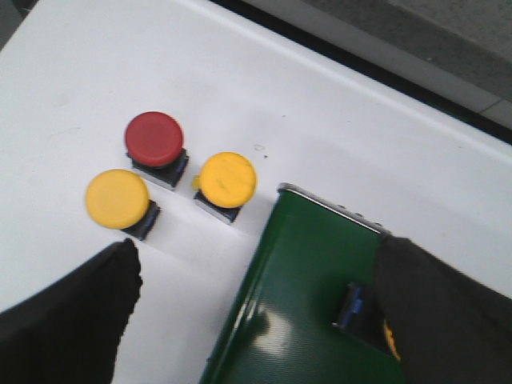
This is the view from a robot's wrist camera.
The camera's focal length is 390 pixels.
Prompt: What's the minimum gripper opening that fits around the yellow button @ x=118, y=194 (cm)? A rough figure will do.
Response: 4

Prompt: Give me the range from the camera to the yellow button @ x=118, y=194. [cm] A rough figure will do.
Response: 25

